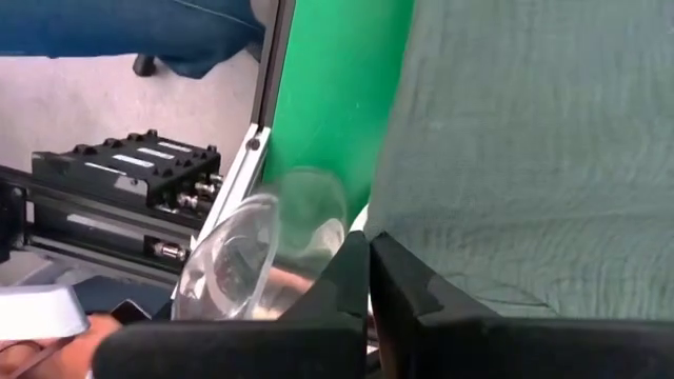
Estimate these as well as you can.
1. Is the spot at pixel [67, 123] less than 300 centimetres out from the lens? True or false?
true
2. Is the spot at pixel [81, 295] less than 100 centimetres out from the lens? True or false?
true
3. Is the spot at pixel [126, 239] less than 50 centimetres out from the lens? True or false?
true
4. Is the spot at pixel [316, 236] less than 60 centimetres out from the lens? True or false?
true
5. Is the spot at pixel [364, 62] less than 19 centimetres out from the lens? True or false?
false
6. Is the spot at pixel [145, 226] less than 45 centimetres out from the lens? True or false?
true
